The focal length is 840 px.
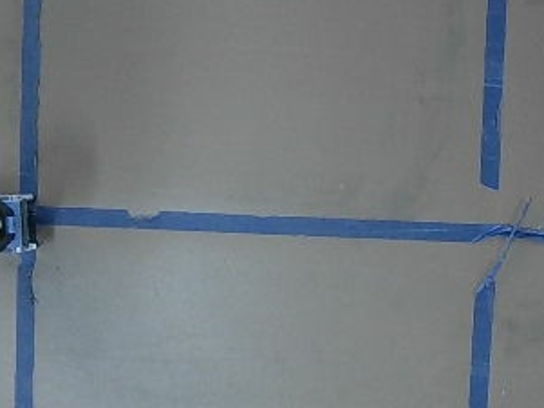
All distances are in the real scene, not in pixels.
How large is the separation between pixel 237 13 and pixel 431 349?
20.1 centimetres

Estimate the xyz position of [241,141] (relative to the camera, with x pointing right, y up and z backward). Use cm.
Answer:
(-1.6, 3.2, -44.3)

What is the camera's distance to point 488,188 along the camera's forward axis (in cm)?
42.3

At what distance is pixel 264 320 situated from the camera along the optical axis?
44.4cm

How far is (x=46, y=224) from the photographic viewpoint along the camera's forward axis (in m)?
0.461

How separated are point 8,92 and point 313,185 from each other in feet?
0.552

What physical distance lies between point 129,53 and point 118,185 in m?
0.069

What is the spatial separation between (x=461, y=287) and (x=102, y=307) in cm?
19.0

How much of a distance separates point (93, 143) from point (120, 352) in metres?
0.112

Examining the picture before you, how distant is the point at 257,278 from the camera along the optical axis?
1.457ft

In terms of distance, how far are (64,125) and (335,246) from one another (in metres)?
0.156

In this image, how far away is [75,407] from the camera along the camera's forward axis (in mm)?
462

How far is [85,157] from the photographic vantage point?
457mm

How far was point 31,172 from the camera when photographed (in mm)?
462

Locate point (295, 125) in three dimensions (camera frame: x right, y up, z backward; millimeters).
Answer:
(12, 41, -438)

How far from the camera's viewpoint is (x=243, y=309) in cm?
44.6

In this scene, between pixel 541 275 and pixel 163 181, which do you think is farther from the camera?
pixel 163 181

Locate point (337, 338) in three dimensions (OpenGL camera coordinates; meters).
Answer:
(0.034, -0.071, -0.438)

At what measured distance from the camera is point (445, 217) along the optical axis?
1.402ft

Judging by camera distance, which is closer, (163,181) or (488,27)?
(488,27)

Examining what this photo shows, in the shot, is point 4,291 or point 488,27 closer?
point 488,27
